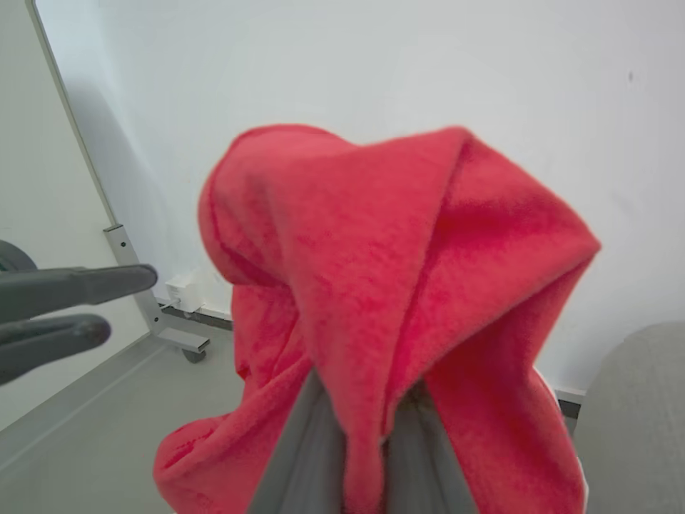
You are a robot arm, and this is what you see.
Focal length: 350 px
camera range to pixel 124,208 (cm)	108.3
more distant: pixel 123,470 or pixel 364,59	pixel 123,470
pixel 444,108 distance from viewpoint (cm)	53.1
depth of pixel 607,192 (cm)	46.0
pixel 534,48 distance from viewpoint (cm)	44.5
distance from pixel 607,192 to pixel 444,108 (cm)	26.4
